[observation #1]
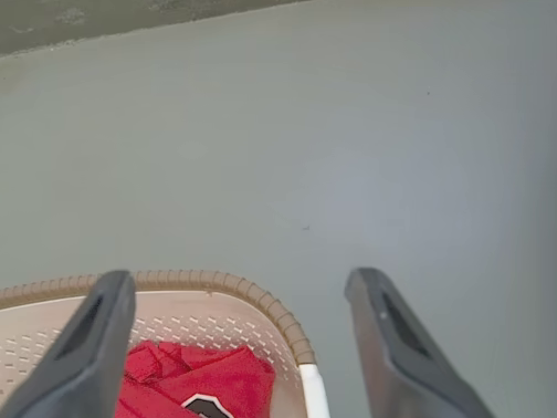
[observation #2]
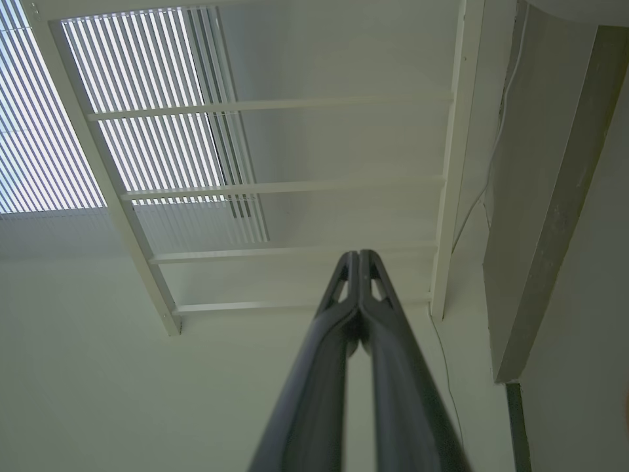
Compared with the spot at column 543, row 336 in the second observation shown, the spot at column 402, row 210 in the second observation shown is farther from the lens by 26 cm.
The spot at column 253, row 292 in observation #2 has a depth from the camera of 105 cm.
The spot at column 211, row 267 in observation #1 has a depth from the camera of 44 cm.
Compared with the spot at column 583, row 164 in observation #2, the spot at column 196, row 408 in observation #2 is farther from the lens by 45 cm.
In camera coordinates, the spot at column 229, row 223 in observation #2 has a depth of 106 cm.
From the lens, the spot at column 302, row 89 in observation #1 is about 50 cm away.
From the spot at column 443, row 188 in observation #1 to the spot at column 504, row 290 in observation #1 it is 9 cm.
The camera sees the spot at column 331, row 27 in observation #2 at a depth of 80 cm.
